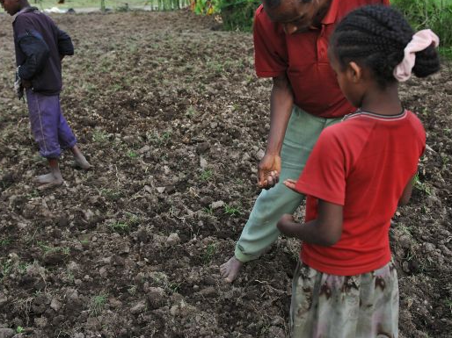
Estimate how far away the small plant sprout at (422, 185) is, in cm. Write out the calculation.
Endpoints: (416, 174), (430, 195)
Physical size ≈ 16.5 cm
Apparent size = √((430 - 416)² + (195 - 174)²) = 25 px
Focal length ≈ 460 px
Distance from the camera = focal length · physical size / apparent size = 460 · 16.5 / 25 = 303.6 cm
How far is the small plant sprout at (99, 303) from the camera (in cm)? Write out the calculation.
Endpoints: (102, 293), (92, 315)
Physical size ≈ 11.4 cm
Apparent size = √((102 - 92)² + (315 - 293)²) = 24 px
Distance from the camera = focal length · physical size / apparent size = 460 · 11.4 / 24 = 218.5 cm
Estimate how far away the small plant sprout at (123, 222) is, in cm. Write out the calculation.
Endpoints: (111, 229), (137, 216)
Physical size ≈ 17.6 cm
Apparent size = √((137 - 111)² + (229 - 216)²) = 29 px
Distance from the camera = focal length · physical size / apparent size = 460 · 17.6 / 29 = 279.2 cm
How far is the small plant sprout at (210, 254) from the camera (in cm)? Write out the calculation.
Endpoints: (211, 243), (206, 263)
Physical size ≈ 11.0 cm
Apparent size = √((211 - 206)² + (263 - 243)²) = 21 px
Distance from the camera = focal length · physical size / apparent size = 460 · 11.0 / 21 = 241.0 cm
